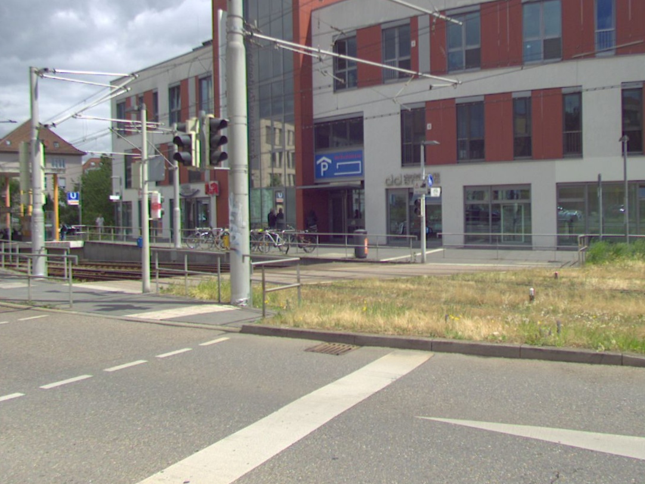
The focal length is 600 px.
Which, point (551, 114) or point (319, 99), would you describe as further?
point (319, 99)

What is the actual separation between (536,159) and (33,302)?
19990 mm

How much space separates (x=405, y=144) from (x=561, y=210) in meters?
7.74

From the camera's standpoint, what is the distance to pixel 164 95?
42366 millimetres

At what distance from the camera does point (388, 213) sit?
28.8 metres

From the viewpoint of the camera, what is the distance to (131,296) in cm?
1309

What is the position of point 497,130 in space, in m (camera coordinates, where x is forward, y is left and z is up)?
(25.38, -7.68, 4.73)

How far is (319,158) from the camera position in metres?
31.5

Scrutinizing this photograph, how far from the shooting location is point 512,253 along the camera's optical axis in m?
23.7

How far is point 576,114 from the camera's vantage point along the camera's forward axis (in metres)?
24.0

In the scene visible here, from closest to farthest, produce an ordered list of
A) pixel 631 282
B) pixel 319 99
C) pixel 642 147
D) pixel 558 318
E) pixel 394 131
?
pixel 558 318
pixel 631 282
pixel 642 147
pixel 394 131
pixel 319 99

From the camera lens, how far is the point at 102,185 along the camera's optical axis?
68.4 metres

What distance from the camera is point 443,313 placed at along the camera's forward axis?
31.2 feet

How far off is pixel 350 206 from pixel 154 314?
24.5 meters

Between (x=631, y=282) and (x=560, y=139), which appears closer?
(x=631, y=282)

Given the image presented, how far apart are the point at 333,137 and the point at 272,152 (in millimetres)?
4100

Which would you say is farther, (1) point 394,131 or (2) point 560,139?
(1) point 394,131

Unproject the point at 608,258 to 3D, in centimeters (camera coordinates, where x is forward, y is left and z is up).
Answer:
(1748, -863, -47)

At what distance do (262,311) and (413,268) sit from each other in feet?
30.5

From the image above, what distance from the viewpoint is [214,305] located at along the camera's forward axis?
1121 centimetres

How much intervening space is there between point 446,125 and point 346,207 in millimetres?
7534

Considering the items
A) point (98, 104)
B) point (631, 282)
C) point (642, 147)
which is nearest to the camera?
point (631, 282)

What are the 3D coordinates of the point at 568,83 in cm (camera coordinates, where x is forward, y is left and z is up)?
(2400, -1026, 640)
